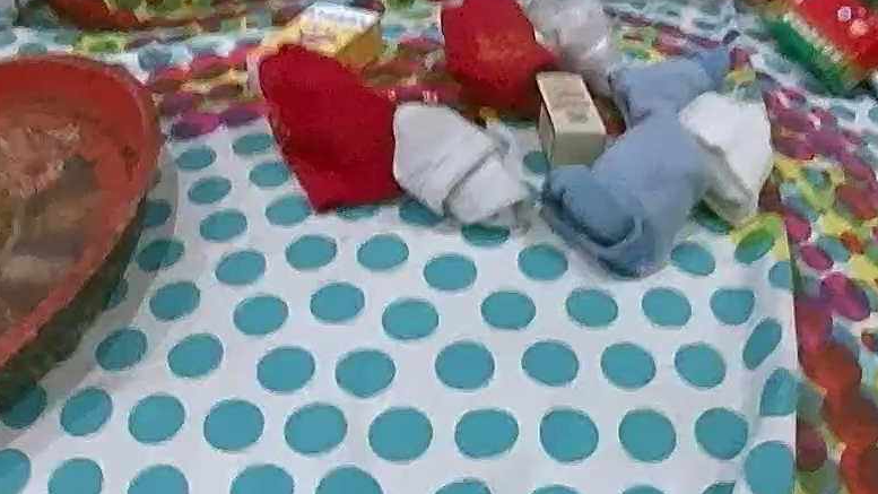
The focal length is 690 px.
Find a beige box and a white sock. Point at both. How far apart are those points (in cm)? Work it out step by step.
Beige box: pixel (570, 118), depth ≈ 35.0 cm
White sock: pixel (455, 159), depth ≈ 31.6 cm
Difference across the image ≈ 7.2 cm
Depth difference = 35.0 − 31.6 = 3.4 cm
Distance = √(difference across the image² + depth difference²) = √(7.2² + 3.4²) = 8.0 cm
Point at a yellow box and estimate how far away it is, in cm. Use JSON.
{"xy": [336, 29], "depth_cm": 41.4}
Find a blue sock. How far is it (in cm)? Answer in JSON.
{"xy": [627, 191], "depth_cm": 31.1}
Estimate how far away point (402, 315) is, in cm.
30.1
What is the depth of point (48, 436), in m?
0.26
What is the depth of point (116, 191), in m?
0.35
